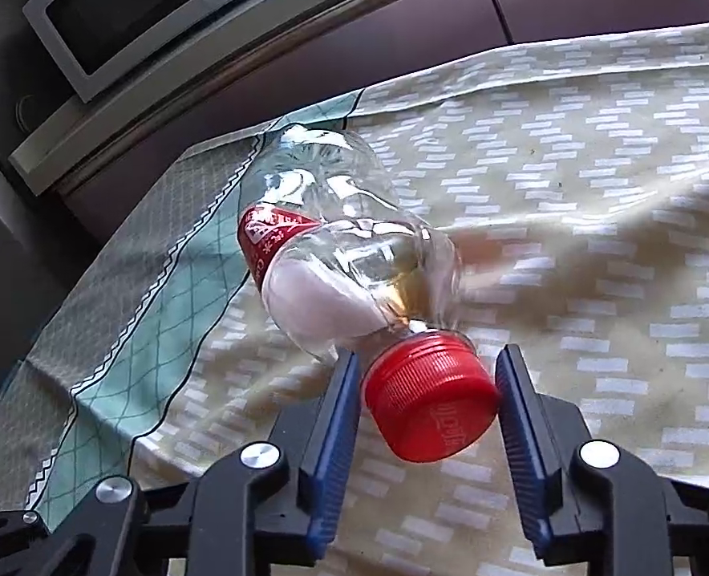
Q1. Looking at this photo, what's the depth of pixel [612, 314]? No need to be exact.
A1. Roughly 6 inches

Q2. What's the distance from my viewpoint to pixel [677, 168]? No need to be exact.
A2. Roughly 6 inches

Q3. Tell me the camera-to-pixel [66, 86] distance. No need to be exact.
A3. Roughly 32 inches

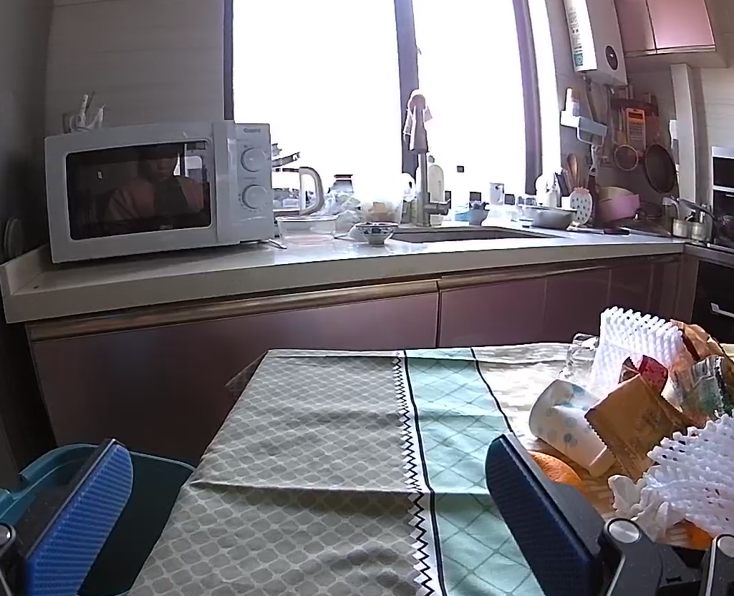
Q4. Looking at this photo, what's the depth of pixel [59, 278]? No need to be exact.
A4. Roughly 23 inches

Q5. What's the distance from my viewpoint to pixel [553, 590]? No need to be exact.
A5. Roughly 3 inches

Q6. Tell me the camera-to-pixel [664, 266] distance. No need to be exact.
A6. Roughly 56 inches

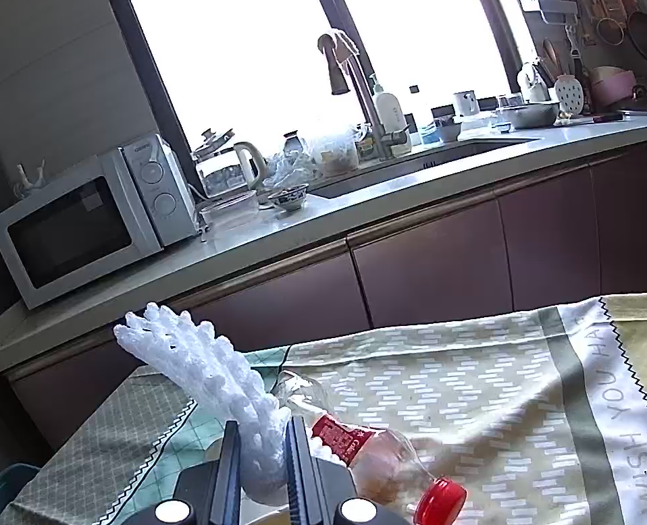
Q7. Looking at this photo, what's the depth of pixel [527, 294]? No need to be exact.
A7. Roughly 35 inches

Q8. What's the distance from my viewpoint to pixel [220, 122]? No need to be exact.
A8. Roughly 51 inches

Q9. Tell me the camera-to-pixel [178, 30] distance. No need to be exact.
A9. Roughly 47 inches

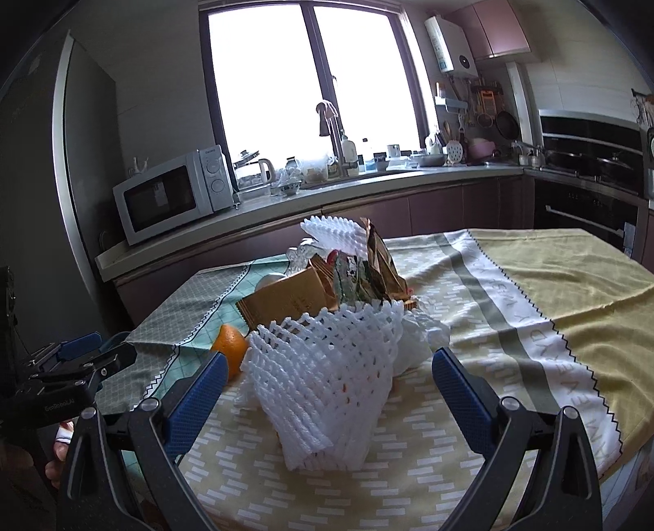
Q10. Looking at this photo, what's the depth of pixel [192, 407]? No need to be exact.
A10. Roughly 3 inches

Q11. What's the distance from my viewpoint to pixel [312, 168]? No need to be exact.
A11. Roughly 46 inches

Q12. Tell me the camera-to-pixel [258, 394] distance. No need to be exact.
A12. Roughly 6 inches

